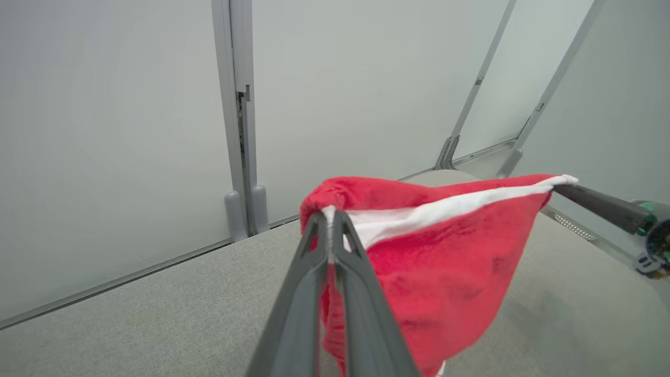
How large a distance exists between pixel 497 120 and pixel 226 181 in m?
1.360

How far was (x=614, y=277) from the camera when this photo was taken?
15.91 inches

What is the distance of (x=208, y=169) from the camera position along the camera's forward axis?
0.575 metres

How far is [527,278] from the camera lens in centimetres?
37.8

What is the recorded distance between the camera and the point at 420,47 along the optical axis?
749mm

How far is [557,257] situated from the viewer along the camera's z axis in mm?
425

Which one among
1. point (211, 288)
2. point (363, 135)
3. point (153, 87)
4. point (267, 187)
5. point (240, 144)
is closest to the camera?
point (211, 288)

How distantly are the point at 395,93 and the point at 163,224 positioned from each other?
725mm

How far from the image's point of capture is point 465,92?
1.031 meters

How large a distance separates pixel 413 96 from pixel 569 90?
0.659 meters

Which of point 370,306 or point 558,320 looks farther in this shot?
point 558,320

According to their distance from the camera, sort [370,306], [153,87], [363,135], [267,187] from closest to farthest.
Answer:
[370,306] → [153,87] → [267,187] → [363,135]

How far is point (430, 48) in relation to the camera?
0.773 m

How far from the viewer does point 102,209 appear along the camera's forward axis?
48.3 centimetres

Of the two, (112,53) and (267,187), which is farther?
(267,187)

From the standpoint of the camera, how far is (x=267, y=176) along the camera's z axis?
689 millimetres

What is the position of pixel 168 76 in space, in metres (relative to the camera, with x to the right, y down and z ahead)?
(-0.286, -0.183, 0.435)

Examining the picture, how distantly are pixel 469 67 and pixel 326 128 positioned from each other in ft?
2.129

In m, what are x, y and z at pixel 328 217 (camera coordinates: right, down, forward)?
(-0.002, 0.014, 0.099)

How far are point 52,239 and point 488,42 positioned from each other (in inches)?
53.30

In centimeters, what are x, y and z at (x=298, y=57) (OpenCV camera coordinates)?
(-7.8, -27.0, 55.5)

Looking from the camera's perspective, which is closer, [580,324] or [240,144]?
[580,324]

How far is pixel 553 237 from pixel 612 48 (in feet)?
2.868
